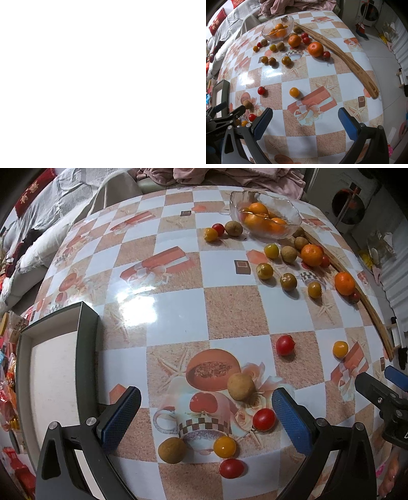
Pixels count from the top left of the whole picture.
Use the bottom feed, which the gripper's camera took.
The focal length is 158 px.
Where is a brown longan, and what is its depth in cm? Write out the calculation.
Position in the image: (240, 387)
Edge pixels: (227, 391), (253, 382)
Size in pixels = √((253 - 227)² + (391 - 382)²) = 28 px
Actual size ≈ 2.4 cm
Distance = focal length × actual size / size in pixels = 158 × 2.4 / 28 = 13.5 cm
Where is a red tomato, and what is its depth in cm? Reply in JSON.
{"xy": [231, 468], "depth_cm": 10.9}
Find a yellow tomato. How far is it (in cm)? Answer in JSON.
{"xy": [224, 447], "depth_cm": 11.7}
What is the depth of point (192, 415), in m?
0.140
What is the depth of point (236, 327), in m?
0.163
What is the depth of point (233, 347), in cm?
15.7
